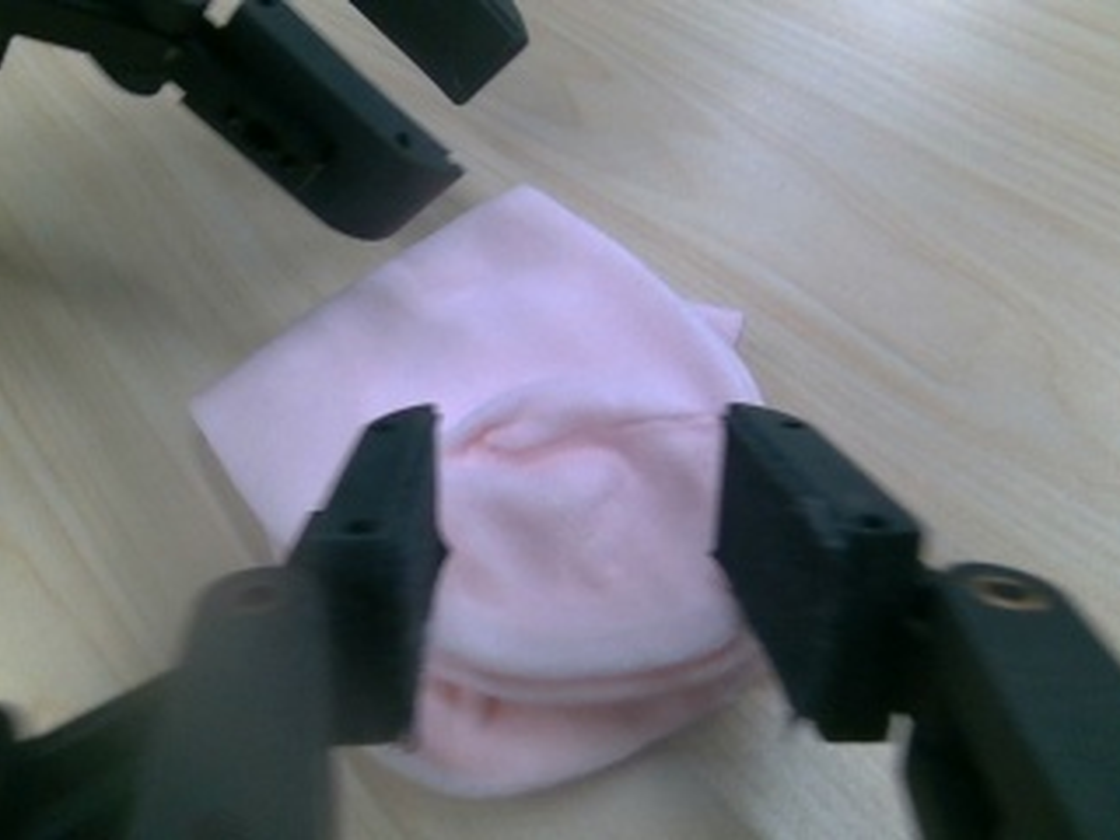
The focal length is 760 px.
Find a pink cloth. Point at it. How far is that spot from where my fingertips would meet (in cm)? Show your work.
Where the fingertips would meet: at (573, 463), depth ≈ 11.2 cm
Pink cloth: at (516, 327), depth ≈ 12.7 cm
Ahead = object depth − fingertip depth = 12.7 − 11.2 = 1.5 cm
Right of the fingertips ≈ -0.8 cm
Down from the fingertips ≈ -2.2 cm
Total distance = √(ahead² + right² + down²) = √(1.5² + (-0.8)² + (-2.2)²) = 2.8 cm
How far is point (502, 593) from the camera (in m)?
0.096
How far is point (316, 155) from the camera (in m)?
0.141
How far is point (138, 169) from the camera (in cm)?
20.6
